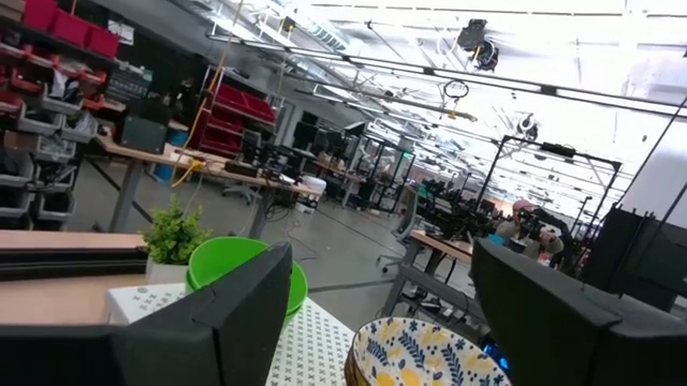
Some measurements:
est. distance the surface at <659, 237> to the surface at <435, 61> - 2.97 m.
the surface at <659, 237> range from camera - 2.15 m.
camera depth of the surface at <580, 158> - 2.71 m.
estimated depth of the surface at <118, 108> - 2.30 m.
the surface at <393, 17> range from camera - 4.03 m.
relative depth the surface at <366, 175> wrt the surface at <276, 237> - 1.54 m.
